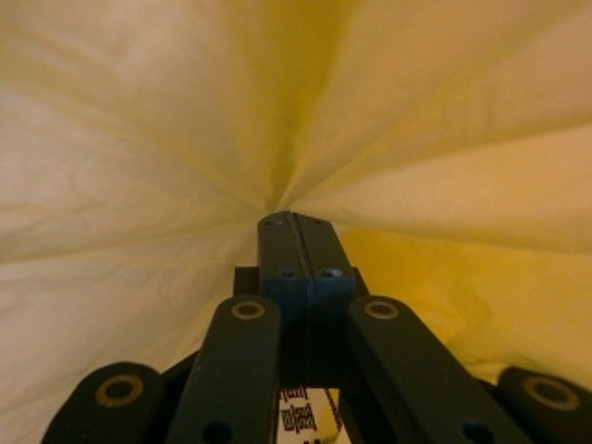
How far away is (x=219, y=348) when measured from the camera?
0.204 feet

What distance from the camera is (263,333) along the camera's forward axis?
67 millimetres

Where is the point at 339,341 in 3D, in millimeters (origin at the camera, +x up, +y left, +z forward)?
(-24, -9, 83)

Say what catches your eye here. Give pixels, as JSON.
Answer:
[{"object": "yellow film", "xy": [98, 139]}]

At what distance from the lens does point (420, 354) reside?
0.208ft

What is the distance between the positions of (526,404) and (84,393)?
6.2cm

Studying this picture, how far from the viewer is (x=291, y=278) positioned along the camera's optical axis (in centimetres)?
8.1

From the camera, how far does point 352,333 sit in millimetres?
72

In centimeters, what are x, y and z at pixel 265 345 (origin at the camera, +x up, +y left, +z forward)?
(-2.0, 0.5, 6.4)

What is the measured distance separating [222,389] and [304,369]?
0.109 feet

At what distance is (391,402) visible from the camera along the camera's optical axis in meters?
0.057

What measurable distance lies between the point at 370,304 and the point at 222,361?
0.101ft

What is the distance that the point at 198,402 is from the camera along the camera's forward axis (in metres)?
0.052

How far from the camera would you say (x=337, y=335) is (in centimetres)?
8.3
